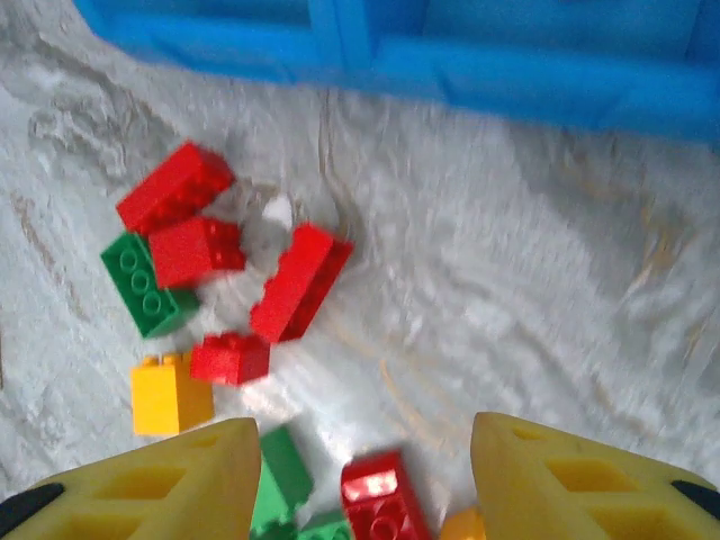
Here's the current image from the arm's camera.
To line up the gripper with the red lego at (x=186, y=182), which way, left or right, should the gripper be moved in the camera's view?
Left.
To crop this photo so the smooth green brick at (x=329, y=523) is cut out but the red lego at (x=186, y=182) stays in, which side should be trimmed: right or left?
Right.
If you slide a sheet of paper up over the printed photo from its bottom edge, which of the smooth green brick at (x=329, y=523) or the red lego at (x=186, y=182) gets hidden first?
The smooth green brick.
